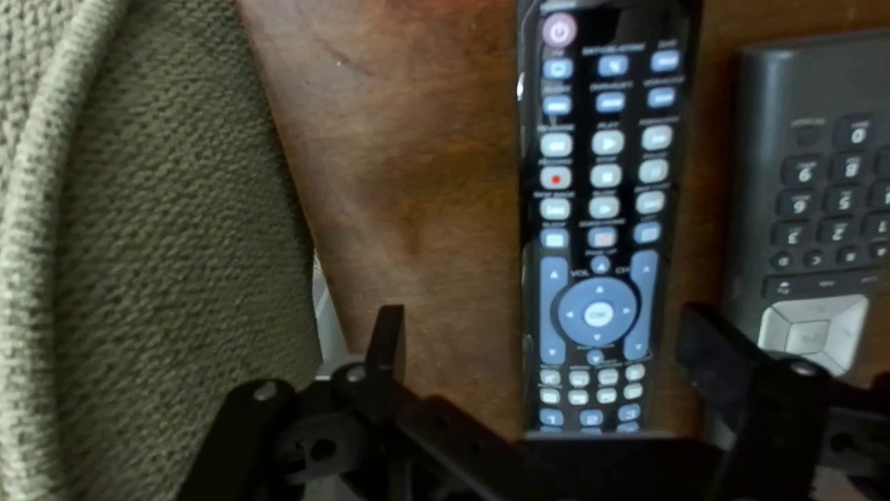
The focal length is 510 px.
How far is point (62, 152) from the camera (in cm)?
10.6
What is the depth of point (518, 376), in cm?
21.1
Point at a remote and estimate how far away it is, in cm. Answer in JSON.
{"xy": [607, 51], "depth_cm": 13.1}
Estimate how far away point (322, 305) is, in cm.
20.2
